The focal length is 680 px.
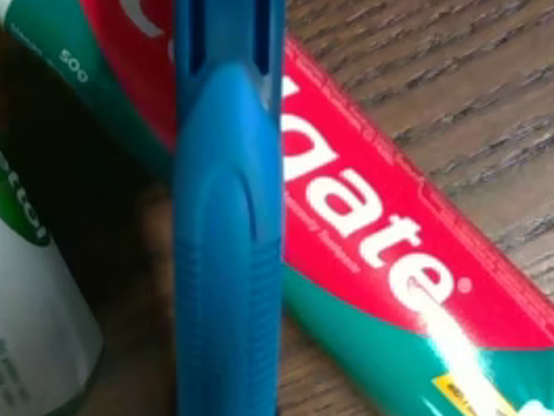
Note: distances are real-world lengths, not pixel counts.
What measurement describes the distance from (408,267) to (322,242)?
0.01 meters

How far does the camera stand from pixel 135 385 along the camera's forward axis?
0.10 m

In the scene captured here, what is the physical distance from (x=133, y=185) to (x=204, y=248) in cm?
3.2

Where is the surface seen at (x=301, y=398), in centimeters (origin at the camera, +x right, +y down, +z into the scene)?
(0.3, 2.7, 9.7)

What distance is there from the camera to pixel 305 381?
0.318 feet

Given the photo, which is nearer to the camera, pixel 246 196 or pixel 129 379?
pixel 246 196

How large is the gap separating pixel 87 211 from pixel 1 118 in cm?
1.7

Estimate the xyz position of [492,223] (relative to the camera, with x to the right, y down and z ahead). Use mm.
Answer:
(29, 2, 95)

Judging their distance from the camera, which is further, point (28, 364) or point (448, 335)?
point (448, 335)

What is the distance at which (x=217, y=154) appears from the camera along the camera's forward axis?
5.9cm

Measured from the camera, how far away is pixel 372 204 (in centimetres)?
8.3

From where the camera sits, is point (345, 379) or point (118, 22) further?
point (345, 379)

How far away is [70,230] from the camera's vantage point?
0.09m

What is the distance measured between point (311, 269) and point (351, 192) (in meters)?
0.01

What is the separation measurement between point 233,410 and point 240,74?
0.03m

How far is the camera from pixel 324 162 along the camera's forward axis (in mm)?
82

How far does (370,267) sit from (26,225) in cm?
4.1

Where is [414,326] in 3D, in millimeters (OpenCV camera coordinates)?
(17, 15, 85)

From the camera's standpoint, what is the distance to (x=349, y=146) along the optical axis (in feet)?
0.27

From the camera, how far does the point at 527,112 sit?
9.3cm

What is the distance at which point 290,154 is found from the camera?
8.1 centimetres
